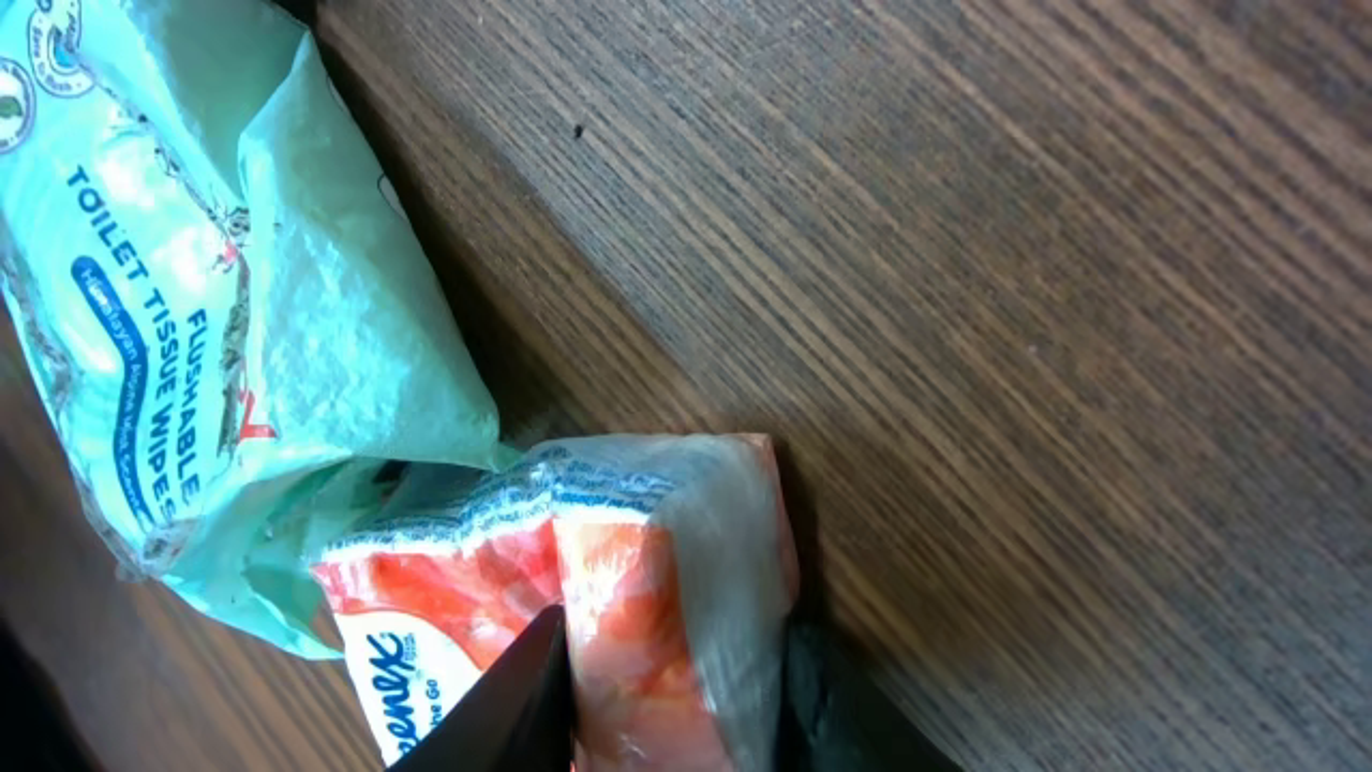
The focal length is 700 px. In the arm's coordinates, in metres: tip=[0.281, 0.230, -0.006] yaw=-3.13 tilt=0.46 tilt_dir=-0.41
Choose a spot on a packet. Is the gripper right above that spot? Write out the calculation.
Packet: at (627, 528)
Where the gripper would land: (677, 639)
Error right in the picture: about 0.003 m
Error up in the picture: about 0.026 m
Picture right, in the arm's axes = (cos(yaw), sin(yaw)) = (cos(-3.13), sin(-3.13)) = (-1.000, -0.012)
Picture up, in the arm's axes = (-sin(yaw), cos(yaw)) = (0.012, -1.000)
Move = error right * picture right + error up * picture up = 0.003 * (-1.000, -0.012) + 0.026 * (0.012, -1.000) = (-0.003, -0.026) m
Goal = tip + move = (0.281, 0.230) + (-0.003, -0.026) = (0.278, 0.204) m
Length of the move = sqrt((-0.003)^2 + (-0.026)^2) = 0.026 m
Lined up (within 0.02 m)? 0.026 >= 0.02, so no
